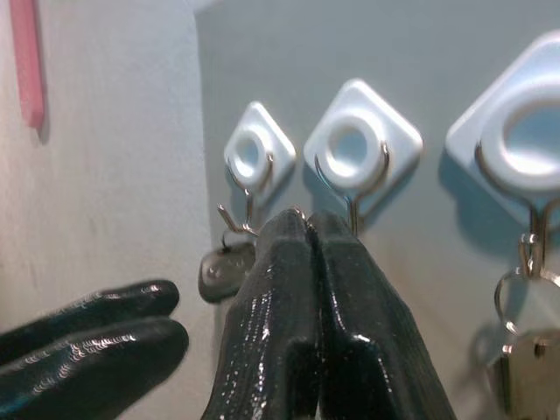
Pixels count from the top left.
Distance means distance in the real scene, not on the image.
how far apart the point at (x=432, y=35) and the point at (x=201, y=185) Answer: Around 6.1 in.
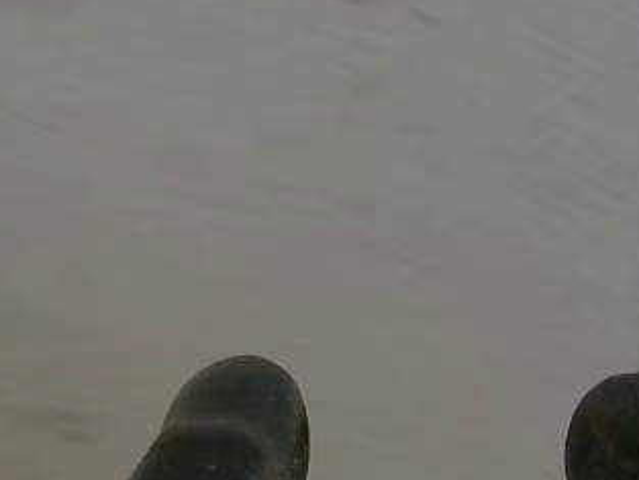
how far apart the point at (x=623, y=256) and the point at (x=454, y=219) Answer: Around 2.2 in.
